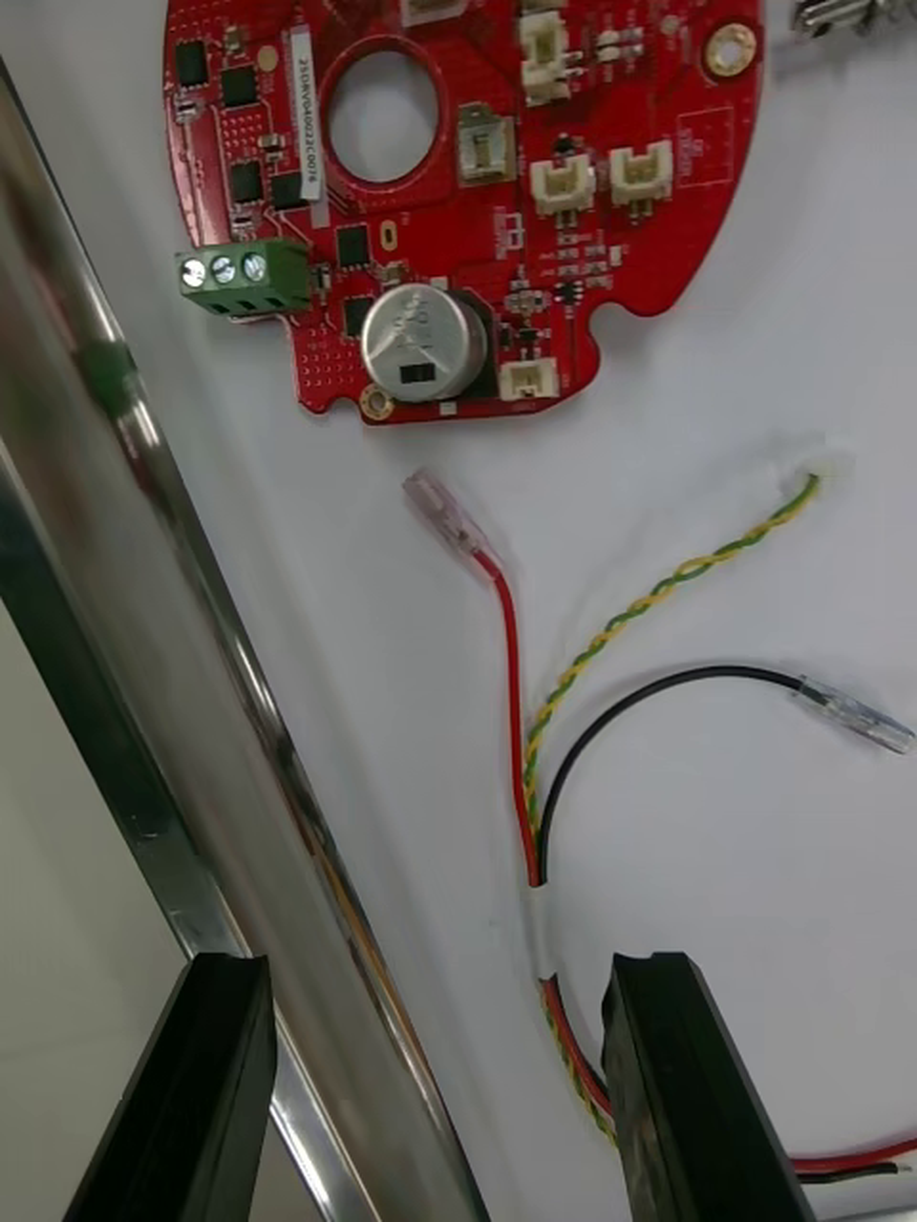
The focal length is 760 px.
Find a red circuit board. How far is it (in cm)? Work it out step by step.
Position in the image: (459, 191)
Edge pixels: (182, 212), (726, 212)
Size in the image = 726 − 182 = 544 px
Real size ≈ 8.5 cm
Depth = focal length × real size ÷ size in the image = 760 × 8.5 ÷ 544 = 11.9 cm
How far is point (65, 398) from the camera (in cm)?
12.0
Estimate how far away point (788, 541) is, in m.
0.132
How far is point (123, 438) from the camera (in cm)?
12.8
